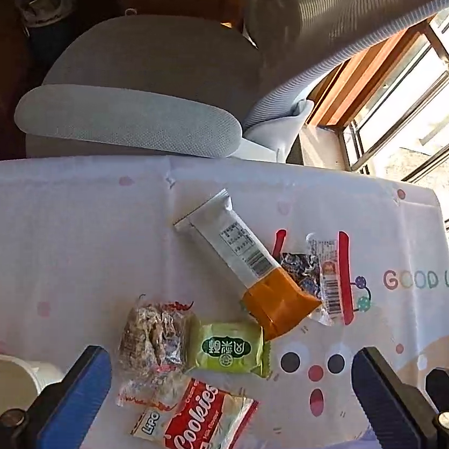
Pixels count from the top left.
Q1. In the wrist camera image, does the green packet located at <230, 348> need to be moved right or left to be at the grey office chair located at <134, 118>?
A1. left

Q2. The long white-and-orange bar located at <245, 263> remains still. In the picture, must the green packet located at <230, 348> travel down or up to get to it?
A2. up

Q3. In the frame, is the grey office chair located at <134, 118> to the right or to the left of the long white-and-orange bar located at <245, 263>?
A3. left

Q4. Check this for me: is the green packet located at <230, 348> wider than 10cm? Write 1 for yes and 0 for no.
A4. 0

